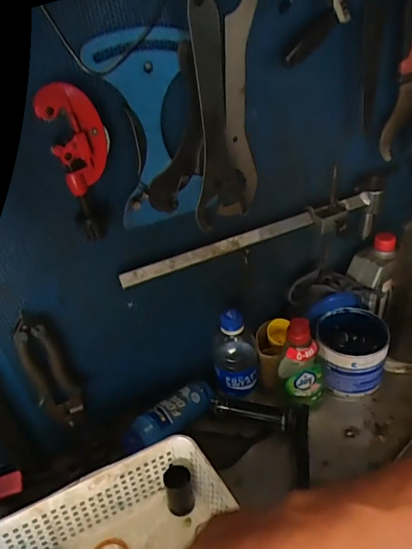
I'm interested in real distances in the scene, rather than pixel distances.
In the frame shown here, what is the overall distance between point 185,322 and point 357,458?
28.8 centimetres

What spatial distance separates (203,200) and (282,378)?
27.9 cm

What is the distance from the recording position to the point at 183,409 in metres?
0.60

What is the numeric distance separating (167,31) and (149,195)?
6.35 inches

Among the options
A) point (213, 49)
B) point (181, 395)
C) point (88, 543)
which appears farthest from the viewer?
point (181, 395)

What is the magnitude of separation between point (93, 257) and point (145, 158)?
12.6 centimetres

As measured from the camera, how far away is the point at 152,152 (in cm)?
46.8

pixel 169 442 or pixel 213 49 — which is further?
pixel 169 442

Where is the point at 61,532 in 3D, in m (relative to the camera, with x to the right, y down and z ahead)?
(-0.161, 0.286, 0.486)

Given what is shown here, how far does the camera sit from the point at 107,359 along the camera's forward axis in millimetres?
596

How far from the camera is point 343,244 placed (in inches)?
26.13

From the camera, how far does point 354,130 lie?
24.60 inches

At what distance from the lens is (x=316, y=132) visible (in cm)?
61.0

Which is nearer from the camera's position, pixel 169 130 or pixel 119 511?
pixel 169 130

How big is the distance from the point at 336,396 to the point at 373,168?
0.34 metres

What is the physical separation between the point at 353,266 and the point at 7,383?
20.15 inches

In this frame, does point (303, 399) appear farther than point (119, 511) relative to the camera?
Yes

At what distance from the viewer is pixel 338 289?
2.129ft

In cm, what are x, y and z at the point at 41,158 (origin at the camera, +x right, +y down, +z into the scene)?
(-15.8, -11.2, 42.2)

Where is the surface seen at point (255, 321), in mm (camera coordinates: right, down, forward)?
(75, 71, 663)

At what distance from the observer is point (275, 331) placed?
67.0 centimetres

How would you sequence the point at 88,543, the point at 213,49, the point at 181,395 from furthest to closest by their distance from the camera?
the point at 181,395, the point at 88,543, the point at 213,49

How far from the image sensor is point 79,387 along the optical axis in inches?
22.35
